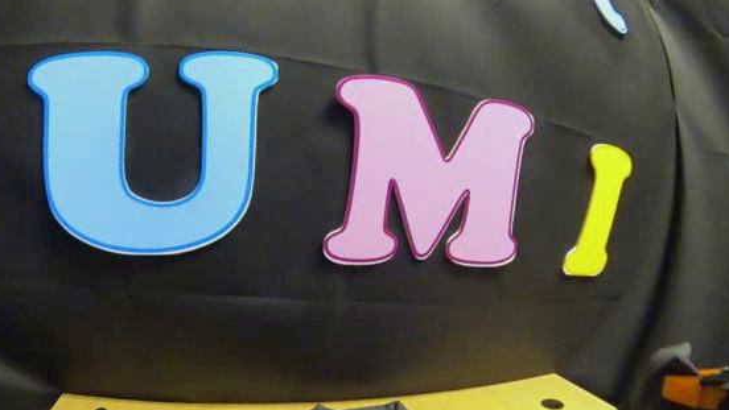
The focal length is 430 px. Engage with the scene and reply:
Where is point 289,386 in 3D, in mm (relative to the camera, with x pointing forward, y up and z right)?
(657, -353, -113)

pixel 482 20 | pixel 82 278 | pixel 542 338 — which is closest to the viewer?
pixel 82 278

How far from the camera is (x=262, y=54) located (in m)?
0.55

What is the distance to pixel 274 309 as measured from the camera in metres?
0.61

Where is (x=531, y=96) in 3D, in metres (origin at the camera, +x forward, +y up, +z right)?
(0.722, 0.228, 0.323)

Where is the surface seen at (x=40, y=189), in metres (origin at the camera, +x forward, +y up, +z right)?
(0.440, 0.040, -0.420)

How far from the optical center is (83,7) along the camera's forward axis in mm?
436

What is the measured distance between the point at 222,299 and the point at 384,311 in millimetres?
265

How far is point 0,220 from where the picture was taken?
419 mm

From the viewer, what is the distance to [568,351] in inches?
34.88

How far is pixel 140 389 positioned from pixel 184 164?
0.44 m

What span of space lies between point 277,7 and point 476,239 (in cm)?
51.0

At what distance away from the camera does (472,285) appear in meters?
0.73

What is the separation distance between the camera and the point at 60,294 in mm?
474

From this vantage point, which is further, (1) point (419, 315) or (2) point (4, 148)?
(1) point (419, 315)

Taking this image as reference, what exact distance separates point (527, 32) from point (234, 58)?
556 millimetres

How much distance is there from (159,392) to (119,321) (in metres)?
0.18

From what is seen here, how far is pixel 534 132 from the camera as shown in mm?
728

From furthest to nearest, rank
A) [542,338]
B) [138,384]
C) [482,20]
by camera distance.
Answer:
[542,338], [482,20], [138,384]

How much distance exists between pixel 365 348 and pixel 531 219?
402 mm

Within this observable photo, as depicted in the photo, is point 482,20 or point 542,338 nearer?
point 482,20

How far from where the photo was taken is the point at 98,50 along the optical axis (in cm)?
45.1
